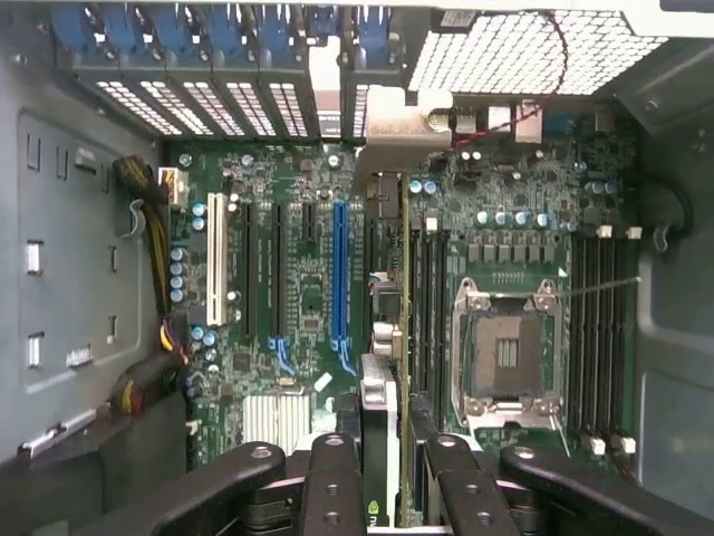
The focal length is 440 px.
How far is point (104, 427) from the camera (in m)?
0.21
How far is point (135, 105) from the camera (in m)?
0.23
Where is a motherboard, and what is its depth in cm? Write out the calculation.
Position in the image: (511, 254)
Endpoints: (173, 303), (631, 287)
Apparent span = √((631 - 173)² + (303 - 287)²) = 458 px
Physical span ≈ 31.6 cm
Distance = focal length · physical span / apparent span = 440 · 31.6 / 458 = 30.4 cm
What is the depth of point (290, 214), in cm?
29.8
